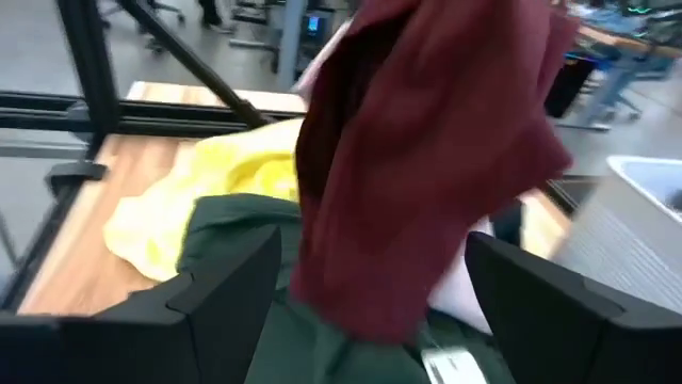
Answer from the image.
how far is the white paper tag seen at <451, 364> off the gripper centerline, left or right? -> right 5.4 cm
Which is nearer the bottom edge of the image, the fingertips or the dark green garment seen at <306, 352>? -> the dark green garment seen at <306, 352>
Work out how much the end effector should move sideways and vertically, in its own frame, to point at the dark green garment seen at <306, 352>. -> left 2.9 cm and down 9.6 cm
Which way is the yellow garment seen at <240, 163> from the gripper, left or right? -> left
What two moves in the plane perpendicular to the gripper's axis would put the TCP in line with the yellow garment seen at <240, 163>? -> left 10.2 cm and down 3.1 cm
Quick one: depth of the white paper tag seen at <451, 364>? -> 19.7 cm
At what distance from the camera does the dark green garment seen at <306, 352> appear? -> 19.4 cm
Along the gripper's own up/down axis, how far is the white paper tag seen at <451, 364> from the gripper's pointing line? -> down 10.5 cm
